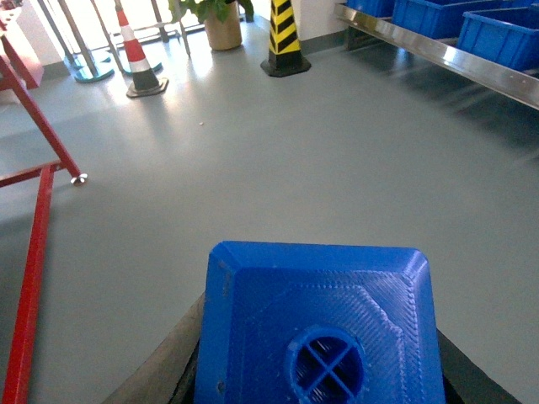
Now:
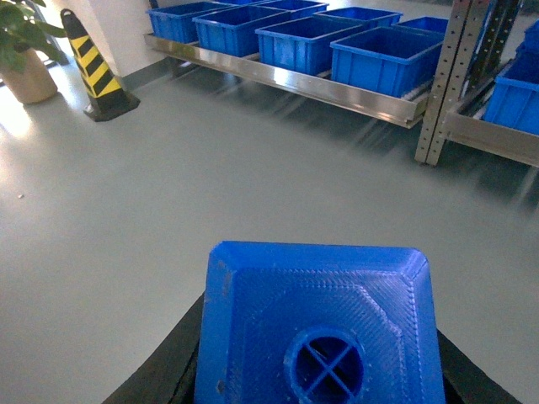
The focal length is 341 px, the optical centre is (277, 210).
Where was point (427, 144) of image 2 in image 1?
out of view
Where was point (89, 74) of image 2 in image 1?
[278, 32]
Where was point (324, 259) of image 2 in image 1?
on the gripper
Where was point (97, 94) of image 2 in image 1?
[278, 51]
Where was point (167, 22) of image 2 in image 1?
out of view
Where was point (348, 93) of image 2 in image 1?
out of view
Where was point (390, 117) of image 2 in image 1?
out of view
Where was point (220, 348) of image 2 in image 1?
on the gripper
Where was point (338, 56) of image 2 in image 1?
out of view
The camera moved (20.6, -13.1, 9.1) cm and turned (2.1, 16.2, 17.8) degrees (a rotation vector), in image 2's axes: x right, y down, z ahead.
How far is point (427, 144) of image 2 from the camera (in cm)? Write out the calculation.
Same point in image 1: out of view, so can't triangulate
Depth by eye ≈ 156.7 cm
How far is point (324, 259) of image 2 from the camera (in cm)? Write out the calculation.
Same point in image 1: it moves with the camera, so can't triangulate
Depth by eye ≈ 6.8 cm
